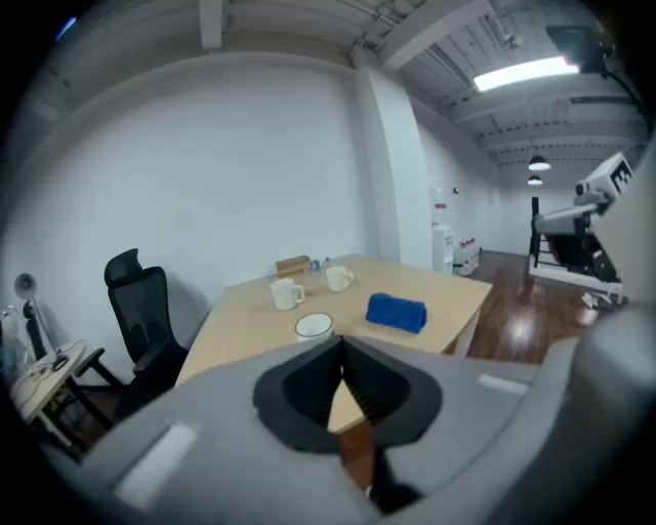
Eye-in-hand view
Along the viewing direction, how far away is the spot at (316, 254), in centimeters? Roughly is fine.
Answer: 115 centimeters
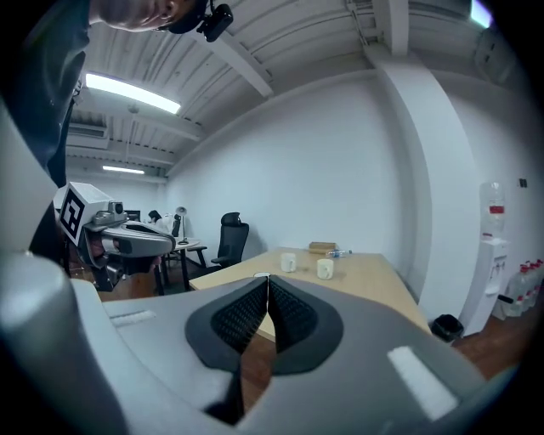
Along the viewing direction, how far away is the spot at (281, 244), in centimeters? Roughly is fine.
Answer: 138 centimeters
